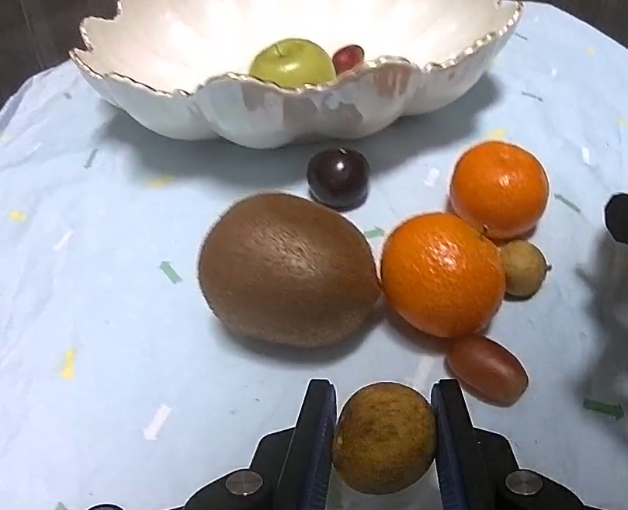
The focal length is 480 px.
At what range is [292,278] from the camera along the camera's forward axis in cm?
14.4

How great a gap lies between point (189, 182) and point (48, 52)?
0.376 m

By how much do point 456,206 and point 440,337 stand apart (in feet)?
0.223

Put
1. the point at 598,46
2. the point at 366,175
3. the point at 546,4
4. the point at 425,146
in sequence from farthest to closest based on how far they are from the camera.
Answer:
the point at 546,4
the point at 598,46
the point at 425,146
the point at 366,175

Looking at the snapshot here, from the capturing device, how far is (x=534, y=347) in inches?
6.35

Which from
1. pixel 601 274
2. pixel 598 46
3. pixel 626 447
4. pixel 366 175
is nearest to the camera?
pixel 626 447

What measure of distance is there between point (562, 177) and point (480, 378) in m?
0.138

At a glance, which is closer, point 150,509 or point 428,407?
point 428,407

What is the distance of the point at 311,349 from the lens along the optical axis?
6.76 inches

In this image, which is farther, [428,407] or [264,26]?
[264,26]

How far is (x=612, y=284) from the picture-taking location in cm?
17.6

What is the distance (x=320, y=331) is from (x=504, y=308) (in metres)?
0.076

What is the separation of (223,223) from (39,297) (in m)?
0.113

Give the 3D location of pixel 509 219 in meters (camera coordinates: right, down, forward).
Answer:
(0.081, -0.015, 0.186)

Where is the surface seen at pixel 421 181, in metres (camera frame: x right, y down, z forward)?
(0.053, -0.037, 0.233)

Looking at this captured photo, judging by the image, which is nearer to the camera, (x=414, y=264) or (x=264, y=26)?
(x=414, y=264)

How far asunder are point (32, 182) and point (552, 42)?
414 millimetres

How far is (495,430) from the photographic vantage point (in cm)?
14.2

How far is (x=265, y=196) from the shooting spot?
0.165 meters

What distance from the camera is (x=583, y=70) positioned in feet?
1.020

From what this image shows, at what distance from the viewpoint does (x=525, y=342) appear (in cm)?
16.4

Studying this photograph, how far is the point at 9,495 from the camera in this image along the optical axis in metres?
0.135

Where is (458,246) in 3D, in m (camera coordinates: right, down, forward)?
(0.047, -0.003, 0.151)
